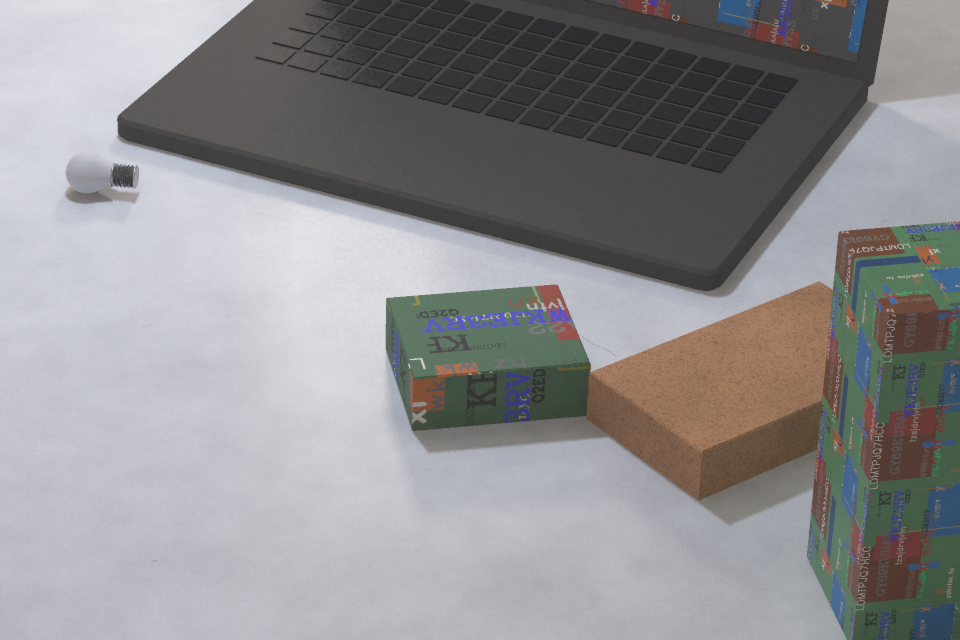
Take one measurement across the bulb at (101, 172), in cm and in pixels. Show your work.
Physical span: about 3.5 cm
Edge pixels: (66, 172), (138, 172)
Span in the image = 138 - 66 = 72 px
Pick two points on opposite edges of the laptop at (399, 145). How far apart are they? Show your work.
Physical span: about 35.0 cm
Edge pixels: (145, 145), (831, 145)
Span in the image = 831 - 145 = 686 px
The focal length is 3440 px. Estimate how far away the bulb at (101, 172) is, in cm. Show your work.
Depth = focal length * physical span / span in the image = 3440 * 3.5 / 72 = 167.2 cm
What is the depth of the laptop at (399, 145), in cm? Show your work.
Depth = focal length * physical span / span in the image = 3440 * 35.0 / 686 = 175.5 cm
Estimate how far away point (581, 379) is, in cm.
154.3
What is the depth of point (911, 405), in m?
1.352
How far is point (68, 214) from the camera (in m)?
1.693
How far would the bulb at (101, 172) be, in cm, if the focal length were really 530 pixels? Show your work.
Depth = focal length * physical span / span in the image = 530 * 3.5 / 72 = 25.8 cm
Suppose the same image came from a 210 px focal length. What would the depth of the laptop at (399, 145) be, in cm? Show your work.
Depth = focal length * physical span / span in the image = 210 * 35.0 / 686 = 10.7 cm
